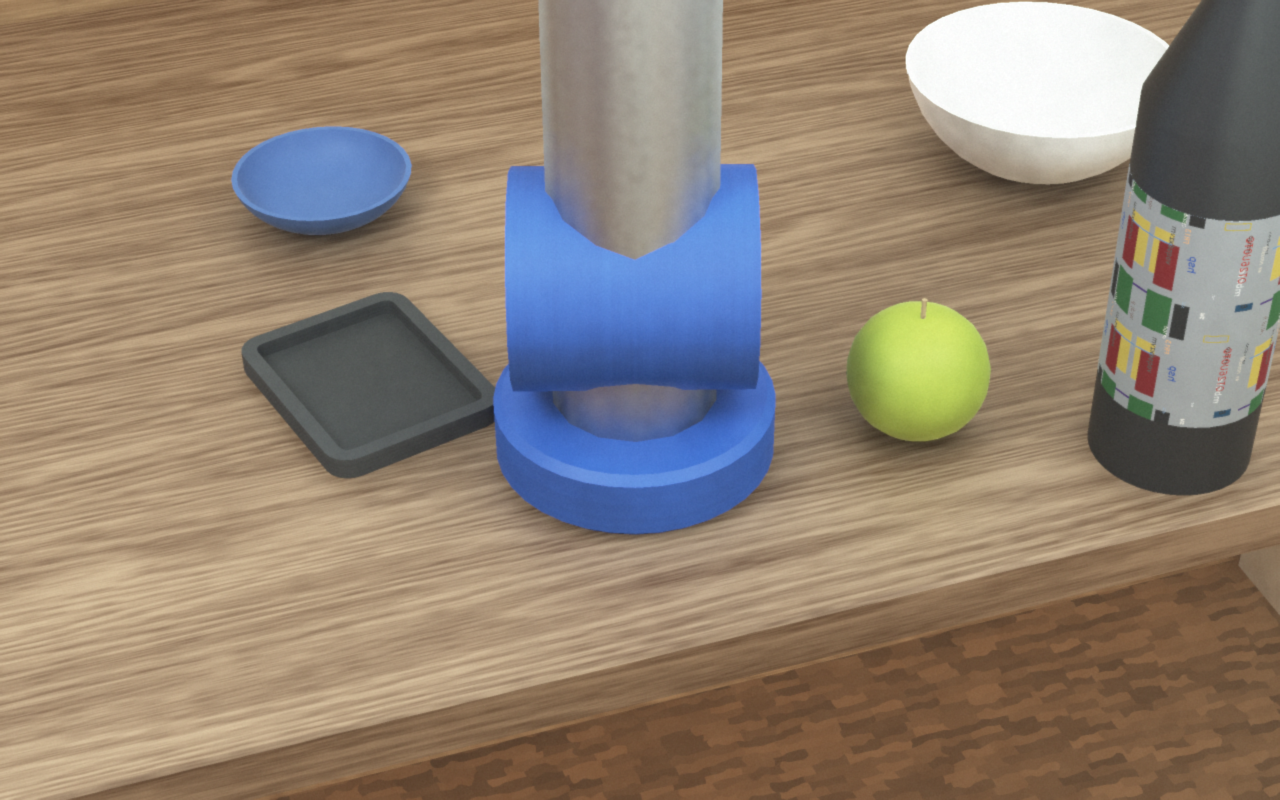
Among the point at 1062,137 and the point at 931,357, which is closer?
the point at 931,357

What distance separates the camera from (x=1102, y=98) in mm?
1236

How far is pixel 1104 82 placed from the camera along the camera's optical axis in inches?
48.73

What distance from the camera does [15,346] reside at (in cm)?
107.7

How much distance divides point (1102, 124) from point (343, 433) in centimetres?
49.3

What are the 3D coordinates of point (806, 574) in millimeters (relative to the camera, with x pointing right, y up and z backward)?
(73, -77, -939)

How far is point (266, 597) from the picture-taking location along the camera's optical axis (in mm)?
929

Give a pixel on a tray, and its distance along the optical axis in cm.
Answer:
(369, 384), 104.5 cm

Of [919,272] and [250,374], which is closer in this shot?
[250,374]

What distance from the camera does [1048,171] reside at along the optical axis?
3.781ft

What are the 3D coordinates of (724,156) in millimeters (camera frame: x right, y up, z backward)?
(48, 140, -1218)

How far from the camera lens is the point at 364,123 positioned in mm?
1251

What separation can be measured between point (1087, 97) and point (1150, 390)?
0.339 meters

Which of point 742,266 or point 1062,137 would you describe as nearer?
point 742,266

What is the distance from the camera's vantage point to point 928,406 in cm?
97.5

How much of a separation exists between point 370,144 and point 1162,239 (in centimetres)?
47.8

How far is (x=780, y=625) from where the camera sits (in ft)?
3.005

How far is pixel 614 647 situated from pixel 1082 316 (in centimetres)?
33.8
